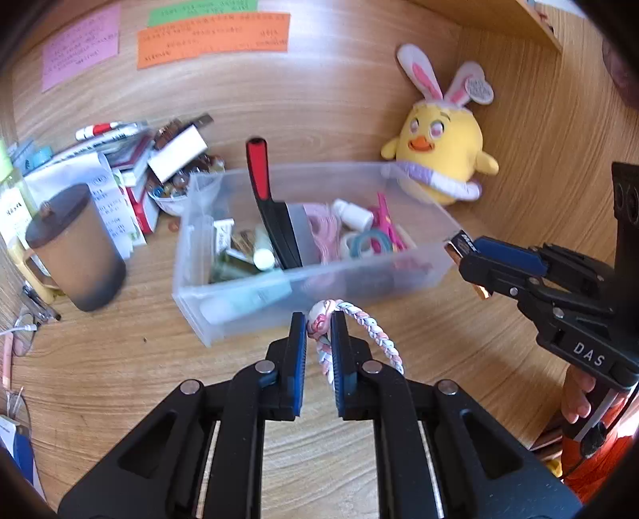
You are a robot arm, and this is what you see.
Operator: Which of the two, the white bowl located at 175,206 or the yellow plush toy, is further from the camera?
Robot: the yellow plush toy
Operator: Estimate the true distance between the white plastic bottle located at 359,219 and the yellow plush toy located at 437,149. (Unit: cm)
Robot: 16.8 cm
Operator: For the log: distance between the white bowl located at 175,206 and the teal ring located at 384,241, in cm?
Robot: 24.2 cm
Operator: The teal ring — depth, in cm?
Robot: 23.5 cm
